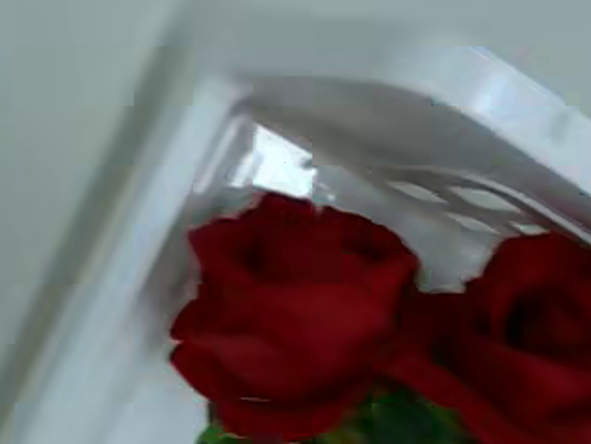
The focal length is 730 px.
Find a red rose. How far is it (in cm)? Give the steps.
Pixel: (283, 318)
Edge pixels: (251, 439), (316, 208)
Apparent size = sqrt((316 - 251)**2 + (439 - 208)**2) = 240 px
Real size ~ 7.3 cm
Distance = focal length * real size / apparent size = 730 * 7.3 / 240 = 22.2 cm
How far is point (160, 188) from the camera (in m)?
0.23
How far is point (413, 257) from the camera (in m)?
0.21
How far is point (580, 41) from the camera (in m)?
0.28
